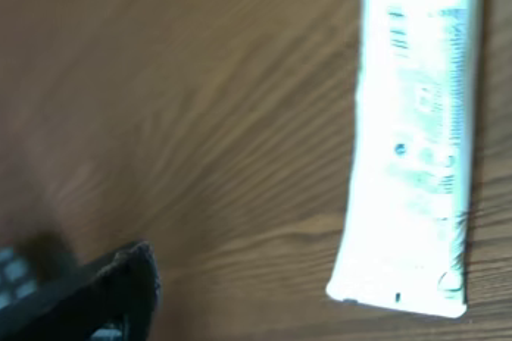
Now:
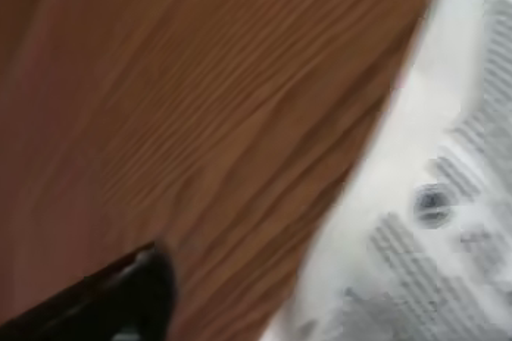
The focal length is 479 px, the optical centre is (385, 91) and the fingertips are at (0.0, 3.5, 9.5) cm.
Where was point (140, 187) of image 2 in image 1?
[149, 94]
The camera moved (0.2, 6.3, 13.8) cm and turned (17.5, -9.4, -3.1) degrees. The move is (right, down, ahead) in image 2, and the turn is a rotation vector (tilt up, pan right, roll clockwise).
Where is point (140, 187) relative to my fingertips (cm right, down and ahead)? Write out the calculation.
Same point in image 1: (149, 94)
Lens distortion: small
With the camera's turn undone = (149, 94) rotated by (-17.5, 9.4, 3.1) degrees = (229, 230)
Shift in x = 229 − 140 = 89 px
Pixels from centre = 229 − 385 = -156 px
Depth = (focal length × move right − pixels from centre × move ahead) ÷ shift = (479 × 0.2 − (-156) × 13.8) ÷ 89 = (95.8 − (-2152.8)) ÷ 89 = 2248.6 ÷ 89 = 25.3 cm
Right of the camera ≈ -13.1 cm
Down from the camera ≈ 5.1 cm
Offset = (right, down, depth) − fingertips = (-13.1, 5.1, 25.3) − (0.0, 3.5, 9.5) = (-13.1, 1.6, 15.8) cm
If I closed now, would that point be between the fingertips? no
